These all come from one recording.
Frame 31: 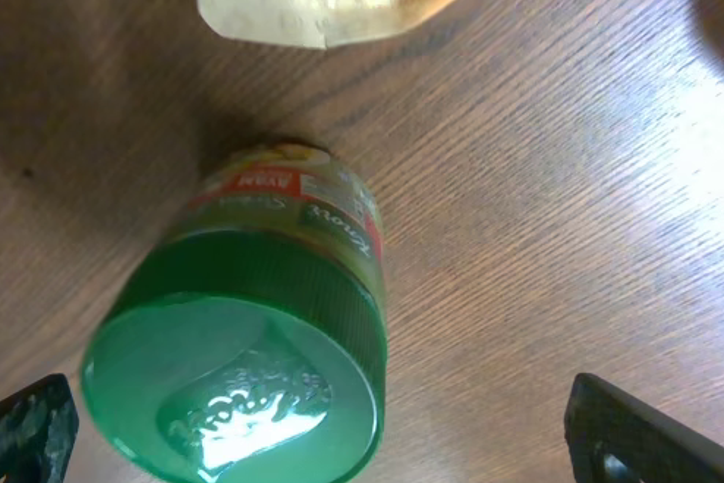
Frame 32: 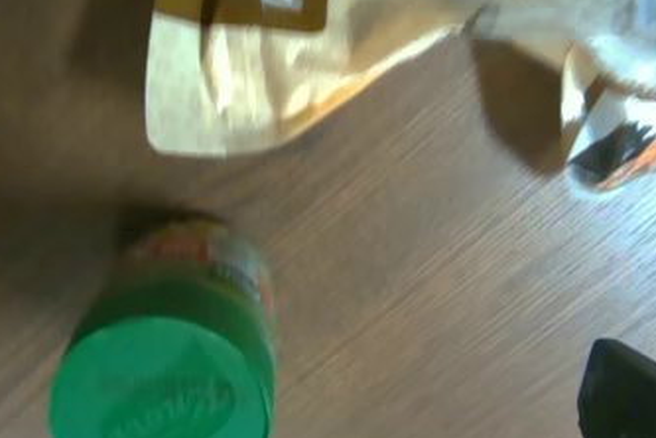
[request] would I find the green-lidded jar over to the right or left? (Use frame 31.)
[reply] left
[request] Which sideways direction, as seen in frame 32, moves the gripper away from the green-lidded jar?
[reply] right
